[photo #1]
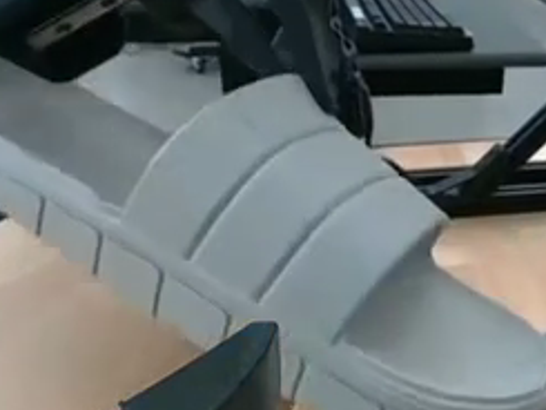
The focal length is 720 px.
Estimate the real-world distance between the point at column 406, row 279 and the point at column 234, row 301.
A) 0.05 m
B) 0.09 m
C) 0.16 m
A)
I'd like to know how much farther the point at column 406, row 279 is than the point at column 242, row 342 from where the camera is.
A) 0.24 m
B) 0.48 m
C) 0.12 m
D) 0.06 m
C)
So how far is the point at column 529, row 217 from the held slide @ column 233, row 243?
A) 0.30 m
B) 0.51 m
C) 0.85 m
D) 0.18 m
B)
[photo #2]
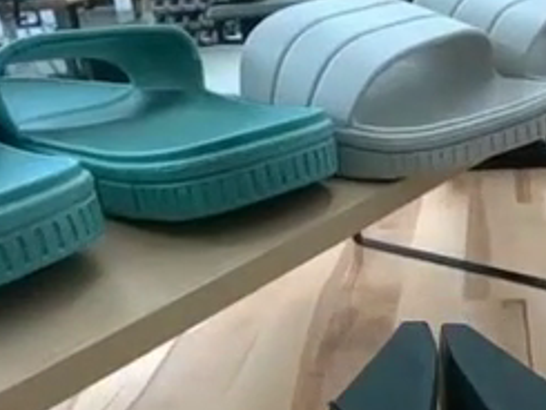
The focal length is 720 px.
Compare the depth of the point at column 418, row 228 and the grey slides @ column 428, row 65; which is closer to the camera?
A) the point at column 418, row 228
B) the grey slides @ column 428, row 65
B)
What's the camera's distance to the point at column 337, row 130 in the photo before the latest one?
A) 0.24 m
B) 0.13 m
A)
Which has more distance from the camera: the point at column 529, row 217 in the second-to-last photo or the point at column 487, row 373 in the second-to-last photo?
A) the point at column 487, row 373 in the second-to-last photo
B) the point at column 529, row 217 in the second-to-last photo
B)
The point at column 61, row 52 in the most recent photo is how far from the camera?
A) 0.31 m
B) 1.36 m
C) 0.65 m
A)
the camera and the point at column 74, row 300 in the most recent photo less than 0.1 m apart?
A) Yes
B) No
B)
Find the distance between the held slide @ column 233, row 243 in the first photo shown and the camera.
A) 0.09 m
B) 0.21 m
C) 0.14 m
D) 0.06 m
B)
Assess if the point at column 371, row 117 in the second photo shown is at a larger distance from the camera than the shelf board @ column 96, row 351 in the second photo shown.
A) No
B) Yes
B)
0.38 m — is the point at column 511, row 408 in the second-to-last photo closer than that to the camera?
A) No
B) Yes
B)
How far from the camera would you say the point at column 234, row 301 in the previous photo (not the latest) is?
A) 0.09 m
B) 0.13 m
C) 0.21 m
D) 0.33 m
C)
